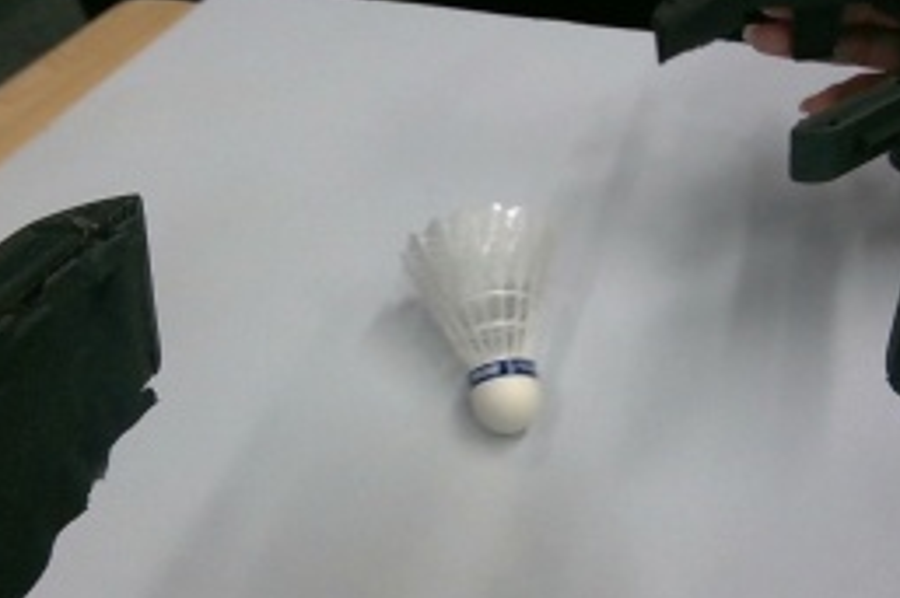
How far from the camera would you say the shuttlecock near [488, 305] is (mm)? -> 289 mm or so.
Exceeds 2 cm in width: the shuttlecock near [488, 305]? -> Yes
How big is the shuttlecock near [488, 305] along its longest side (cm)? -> Probably 7.9 cm.
